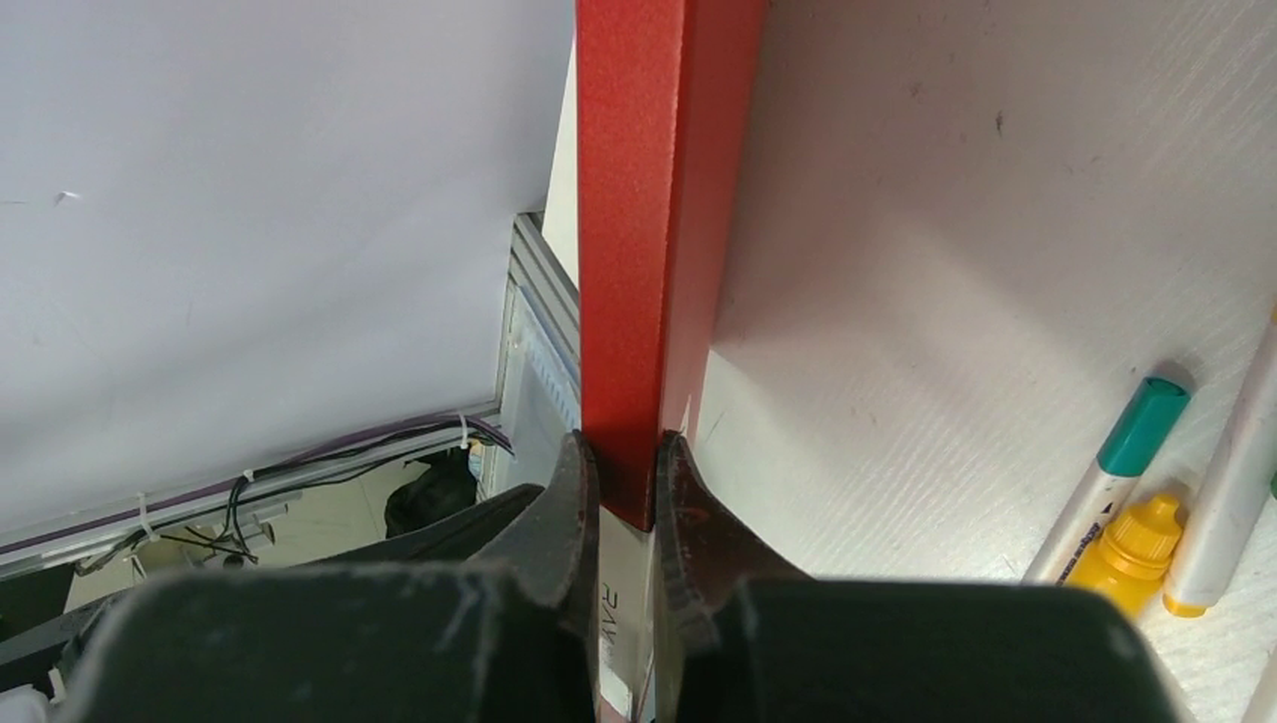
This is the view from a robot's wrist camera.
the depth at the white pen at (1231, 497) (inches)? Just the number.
6.9

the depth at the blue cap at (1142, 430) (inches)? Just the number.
7.5

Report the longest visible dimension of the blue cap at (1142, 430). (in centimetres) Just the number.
3.2

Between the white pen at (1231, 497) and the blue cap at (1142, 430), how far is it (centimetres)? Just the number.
2.6

